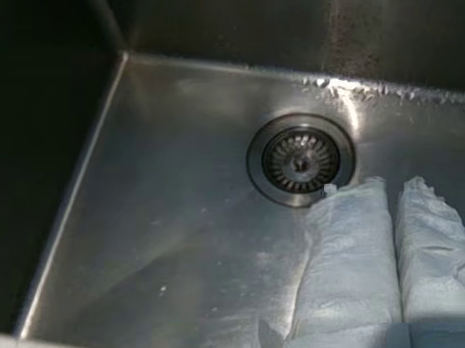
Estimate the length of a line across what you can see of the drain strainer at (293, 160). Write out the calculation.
Real span ~ 11.3 cm
Edge pixels: (253, 183), (344, 132)
Span in pixels = sqrt((344 - 253)**2 + (183 - 132)**2) = 104 px
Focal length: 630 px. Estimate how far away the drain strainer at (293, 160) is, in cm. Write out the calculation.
Distance from the camera = focal length * real span / span in pixels = 630 * 11.3 / 104 = 68.5 cm
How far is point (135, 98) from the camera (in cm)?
72.3
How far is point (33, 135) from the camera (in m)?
0.610
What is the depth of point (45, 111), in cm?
62.2
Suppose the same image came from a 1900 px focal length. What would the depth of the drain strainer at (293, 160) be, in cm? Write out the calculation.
Distance from the camera = focal length * real span / span in pixels = 1900 * 11.3 / 104 = 206.4 cm
